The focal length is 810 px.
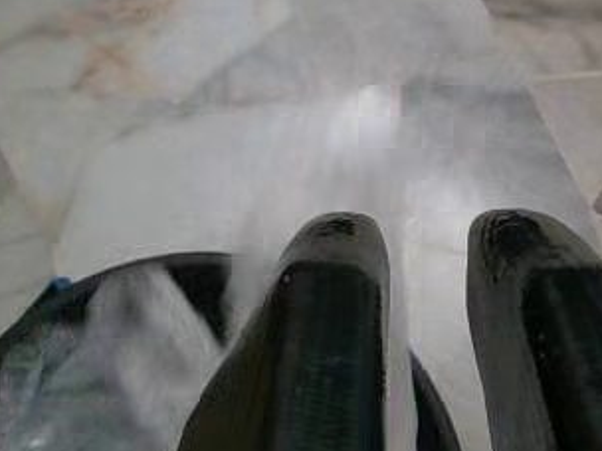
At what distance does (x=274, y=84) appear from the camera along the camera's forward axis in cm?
87.5

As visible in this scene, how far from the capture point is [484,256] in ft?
0.299

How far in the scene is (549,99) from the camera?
2.947 feet

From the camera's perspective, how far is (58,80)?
852mm

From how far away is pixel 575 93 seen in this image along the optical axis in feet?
2.968

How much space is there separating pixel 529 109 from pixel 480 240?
33.08 inches

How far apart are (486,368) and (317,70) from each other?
81.5 cm

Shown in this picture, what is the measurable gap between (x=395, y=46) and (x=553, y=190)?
241 mm

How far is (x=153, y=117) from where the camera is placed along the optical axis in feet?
2.777

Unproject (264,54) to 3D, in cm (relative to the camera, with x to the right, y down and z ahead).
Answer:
(-4.0, -19.0, 88.8)

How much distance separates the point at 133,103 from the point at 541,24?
48.4 centimetres

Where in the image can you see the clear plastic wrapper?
[103, 398]

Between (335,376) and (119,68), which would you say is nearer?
(335,376)

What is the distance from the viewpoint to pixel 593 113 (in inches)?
35.27

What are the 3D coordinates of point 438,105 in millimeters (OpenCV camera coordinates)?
(152, -134, 882)

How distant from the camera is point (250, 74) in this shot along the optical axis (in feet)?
2.875
